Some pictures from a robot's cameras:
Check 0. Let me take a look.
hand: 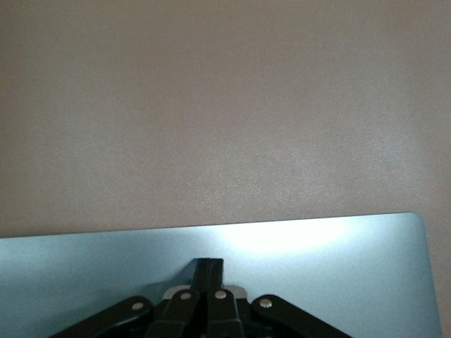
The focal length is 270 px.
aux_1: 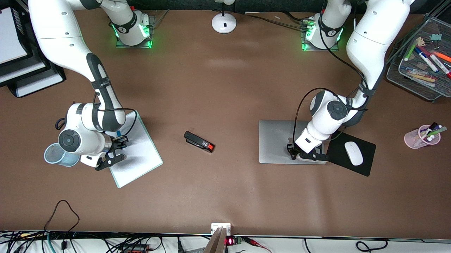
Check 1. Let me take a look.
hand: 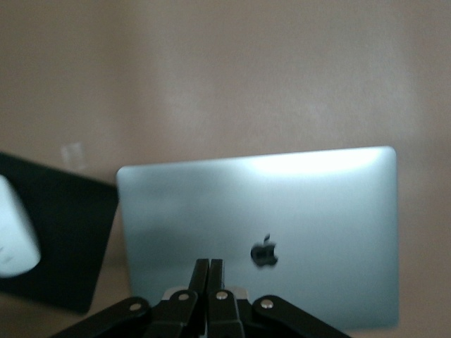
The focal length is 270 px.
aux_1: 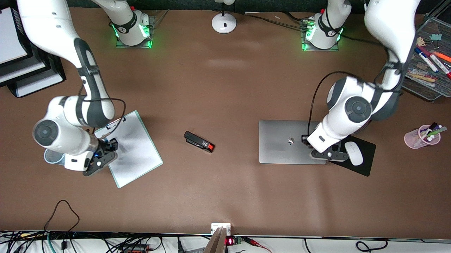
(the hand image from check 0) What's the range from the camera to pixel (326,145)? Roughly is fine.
199 mm.
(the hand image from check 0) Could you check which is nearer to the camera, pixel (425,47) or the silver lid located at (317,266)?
The silver lid located at (317,266).
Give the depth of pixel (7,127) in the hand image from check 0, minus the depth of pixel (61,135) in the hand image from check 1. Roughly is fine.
-132 mm.
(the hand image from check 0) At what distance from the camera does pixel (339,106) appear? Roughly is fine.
206 mm.
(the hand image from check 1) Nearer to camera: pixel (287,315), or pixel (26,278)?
Pixel (287,315).
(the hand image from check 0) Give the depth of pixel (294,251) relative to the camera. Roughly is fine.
176 mm.
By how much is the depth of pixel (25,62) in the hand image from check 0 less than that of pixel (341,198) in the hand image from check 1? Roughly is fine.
126 mm.
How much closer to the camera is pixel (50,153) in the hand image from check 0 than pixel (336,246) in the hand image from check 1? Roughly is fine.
137 mm.
